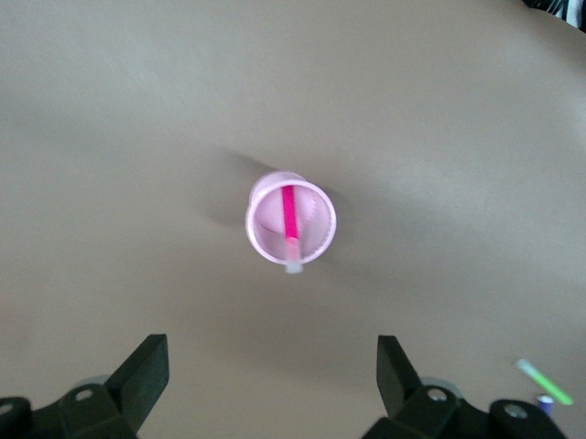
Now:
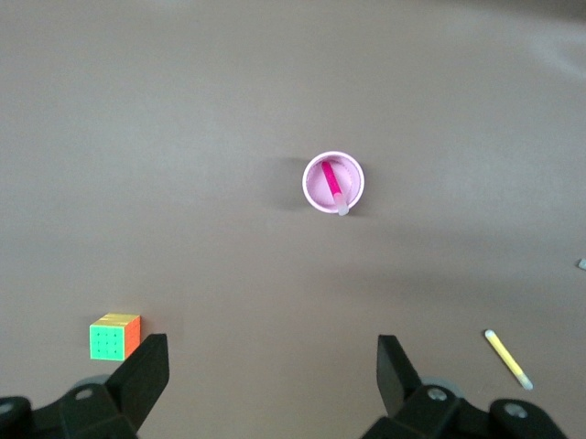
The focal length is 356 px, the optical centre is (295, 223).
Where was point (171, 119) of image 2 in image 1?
[70, 35]
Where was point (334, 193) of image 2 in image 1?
[288, 236]
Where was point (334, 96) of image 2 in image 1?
[327, 90]
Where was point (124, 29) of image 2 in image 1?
out of view
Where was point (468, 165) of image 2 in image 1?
[453, 231]
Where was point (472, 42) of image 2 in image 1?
[516, 82]
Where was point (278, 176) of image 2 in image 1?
[218, 174]
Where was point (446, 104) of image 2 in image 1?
[458, 150]
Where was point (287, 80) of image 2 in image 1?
[269, 43]
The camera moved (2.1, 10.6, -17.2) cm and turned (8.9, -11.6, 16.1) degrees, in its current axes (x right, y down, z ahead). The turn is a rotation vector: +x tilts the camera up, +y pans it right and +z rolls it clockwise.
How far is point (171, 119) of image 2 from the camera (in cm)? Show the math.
Match in image 1: (70, 35)
Lens distortion: small
With the camera's turn undone = (70, 35) rotated by (-8.9, 11.6, -16.1) degrees = (140, 164)
Shift in y = 164 - 119 = 45 px
Pixels from centre = 164 - 223 = -59 px
Depth = (focal length * move down - pixels from centre * move ahead) / shift = (356 * 10.6 - (-59) * (-17.2)) / 45 = (3773.6 - 1014.8) / 45 = 2758.8 / 45 = 61.3 cm
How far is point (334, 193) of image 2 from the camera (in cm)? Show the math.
Match in image 1: (288, 236)
Lens distortion: small
With the camera's turn undone = (288, 236) rotated by (-8.9, 11.6, -16.1) degrees = (373, 283)
Shift in y = 283 - 193 = 90 px
Pixels from centre = 283 - 223 = 60 px
Depth = (focal length * move down - pixels from centre * move ahead) / shift = (356 * 10.6 - 60 * (-17.2)) / 90 = (3773.6 - (-1032)) / 90 = 4805.6 / 90 = 53.4 cm
